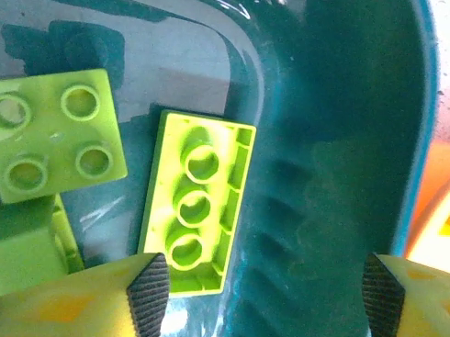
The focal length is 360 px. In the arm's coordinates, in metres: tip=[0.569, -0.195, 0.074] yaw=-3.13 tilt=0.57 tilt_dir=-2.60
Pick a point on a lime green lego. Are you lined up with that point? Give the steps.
Lime green lego: pixel (50, 131)
Going straight down, the gripper lands at: (209, 215)
Gap right in the image ≈ -0.047 m
Gap up in the image ≈ 0.036 m
Image right, in the arm's axes = (cos(yaw), sin(yaw)) = (cos(-3.13), sin(-3.13)) = (-1.000, -0.012)
Image up, in the arm's axes = (-sin(yaw), cos(yaw)) = (0.012, -1.000)
Move = gap right × image right + gap up × image up = -0.047 × (-1.000, -0.012) + 0.036 × (0.012, -1.000) = (0.047, -0.035) m
Goal = tip + move = (0.569, -0.195) + (0.047, -0.035) = (0.616, -0.230) m
Distance to move = √(0.047² + (-0.035)²) = 0.059 m
Lined up (within 0.02 m)? 0.059 ≥ 0.02, so no
